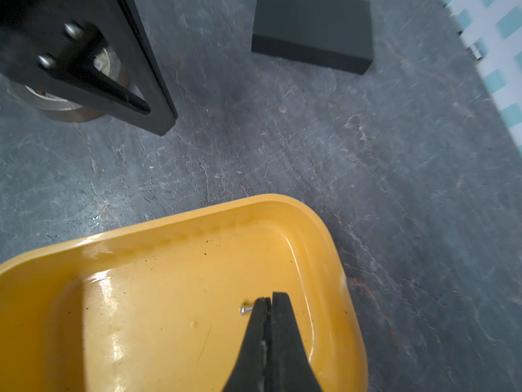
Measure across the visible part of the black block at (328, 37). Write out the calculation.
Physical size ≈ 16.3 cm
Edge pixels: (252, 37), (372, 37)
Size in the image = 372 - 252 = 120 px
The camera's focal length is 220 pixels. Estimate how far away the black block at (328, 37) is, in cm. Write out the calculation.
Depth = focal length · physical size / size in the image = 220 · 16.3 / 120 = 29.9 cm
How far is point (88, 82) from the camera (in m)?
0.123
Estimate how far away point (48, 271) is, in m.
0.163
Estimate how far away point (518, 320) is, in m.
0.253
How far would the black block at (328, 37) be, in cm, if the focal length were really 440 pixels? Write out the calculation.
Depth = focal length · physical size / size in the image = 440 · 16.3 / 120 = 59.8 cm
